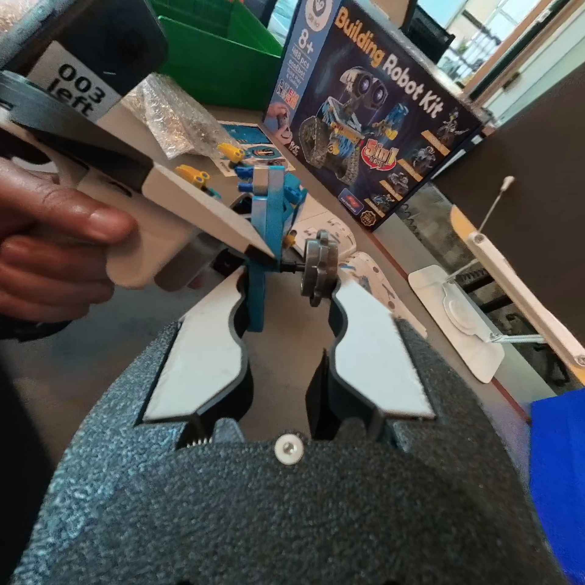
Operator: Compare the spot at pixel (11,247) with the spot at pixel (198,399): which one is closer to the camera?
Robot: The spot at pixel (198,399)
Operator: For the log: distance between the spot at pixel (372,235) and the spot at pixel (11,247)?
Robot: ~0.49 m
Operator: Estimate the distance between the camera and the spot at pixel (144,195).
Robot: ~0.10 m
